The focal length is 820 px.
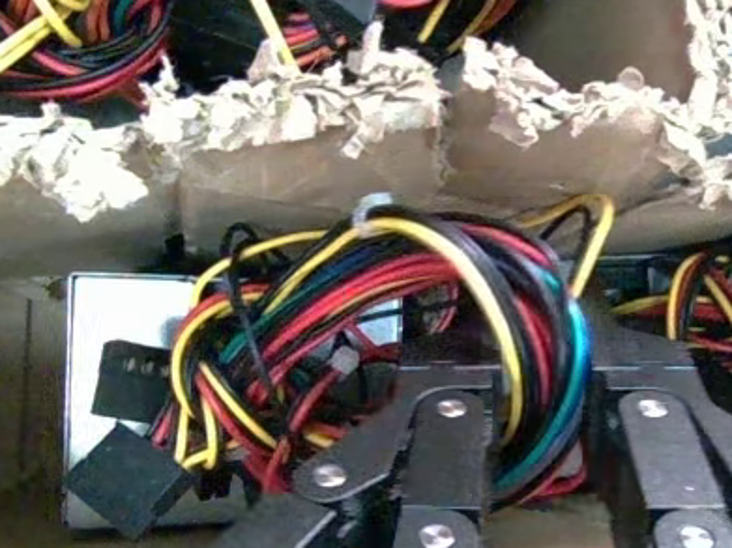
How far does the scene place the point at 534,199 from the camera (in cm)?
18.4

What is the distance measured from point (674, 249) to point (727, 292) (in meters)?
0.019

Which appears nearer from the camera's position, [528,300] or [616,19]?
[528,300]

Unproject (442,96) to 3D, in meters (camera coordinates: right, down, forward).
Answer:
(0.015, -0.034, 0.157)

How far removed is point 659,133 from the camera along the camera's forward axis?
6.29 inches

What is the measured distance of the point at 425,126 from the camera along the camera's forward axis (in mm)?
158

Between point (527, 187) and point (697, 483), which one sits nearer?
point (697, 483)

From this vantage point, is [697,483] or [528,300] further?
[528,300]

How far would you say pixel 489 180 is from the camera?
0.576 ft

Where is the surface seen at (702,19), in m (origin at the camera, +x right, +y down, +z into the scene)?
(0.071, -0.054, 0.166)

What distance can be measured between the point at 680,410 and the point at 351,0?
4.34 inches

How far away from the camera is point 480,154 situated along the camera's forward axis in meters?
0.168

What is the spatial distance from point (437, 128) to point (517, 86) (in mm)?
17

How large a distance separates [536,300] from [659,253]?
100mm

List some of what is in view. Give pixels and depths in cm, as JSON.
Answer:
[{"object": "power supply", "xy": [83, 326], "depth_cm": 19.5}]

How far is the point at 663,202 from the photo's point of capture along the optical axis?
0.184 meters

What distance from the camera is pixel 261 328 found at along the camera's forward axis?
16.9cm

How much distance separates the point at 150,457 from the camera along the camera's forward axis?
0.599ft
